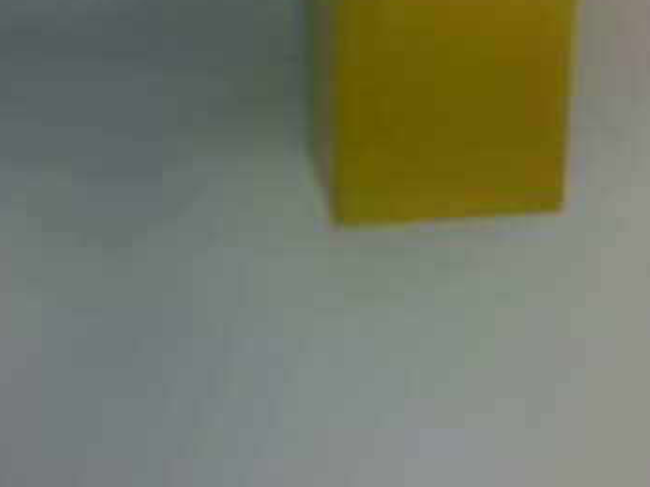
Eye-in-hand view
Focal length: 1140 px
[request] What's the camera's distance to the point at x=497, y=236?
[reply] 9.1 inches
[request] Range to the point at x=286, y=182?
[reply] 8.7 inches
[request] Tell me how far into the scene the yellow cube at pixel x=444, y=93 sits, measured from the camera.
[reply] 7.4 inches
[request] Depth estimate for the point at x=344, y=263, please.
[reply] 9.0 inches
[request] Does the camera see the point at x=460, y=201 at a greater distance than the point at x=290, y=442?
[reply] no
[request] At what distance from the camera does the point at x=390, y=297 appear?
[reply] 9.2 inches
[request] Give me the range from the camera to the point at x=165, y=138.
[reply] 8.5 inches
